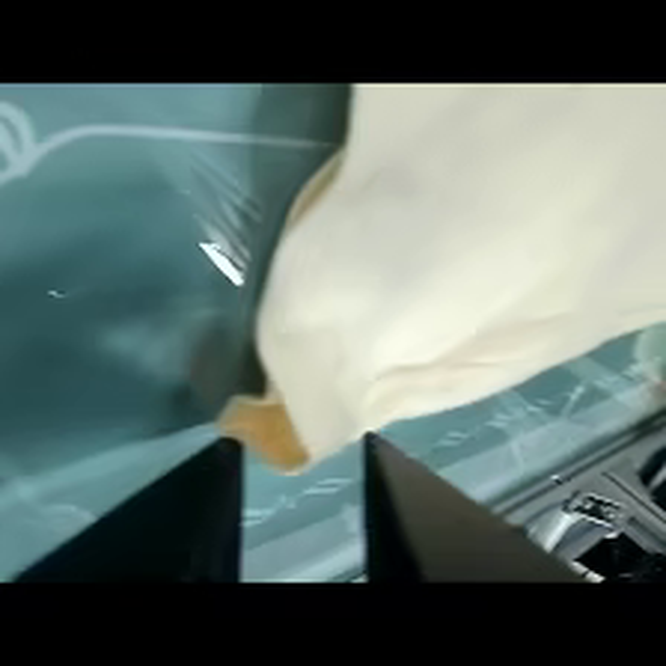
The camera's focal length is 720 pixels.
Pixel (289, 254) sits 14.5 centimeters from the camera.
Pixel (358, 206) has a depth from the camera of 14.9 centimeters.
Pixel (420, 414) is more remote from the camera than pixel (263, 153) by 10.1 centimeters.
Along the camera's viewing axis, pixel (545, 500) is 42.5 centimeters out.
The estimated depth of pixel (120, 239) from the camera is 11.7 centimeters.
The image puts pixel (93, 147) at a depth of 10.4 centimeters.
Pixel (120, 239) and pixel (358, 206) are 5.3 centimeters apart.
